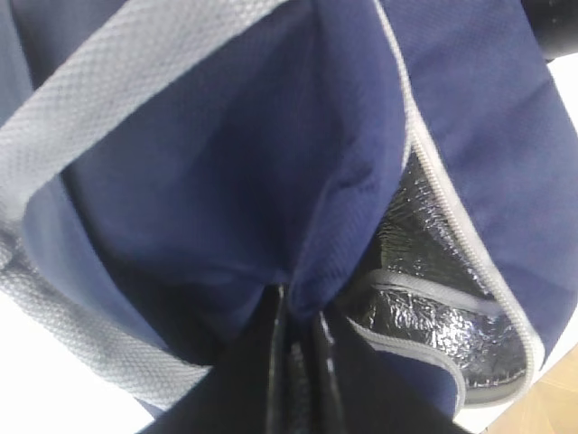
distance camera to the surface at 253,353 (centimetres): 8.4
distance between the surface at 252,386 and the surface at 439,417 (centimetres): 2.9
est. distance the surface at 241,400 to the surface at 253,353 (centimetres): 1.5
the surface at 365,371 range from camera (centimetres): 7.8
depth to the surface at 356,352 (centimetres): 8.4
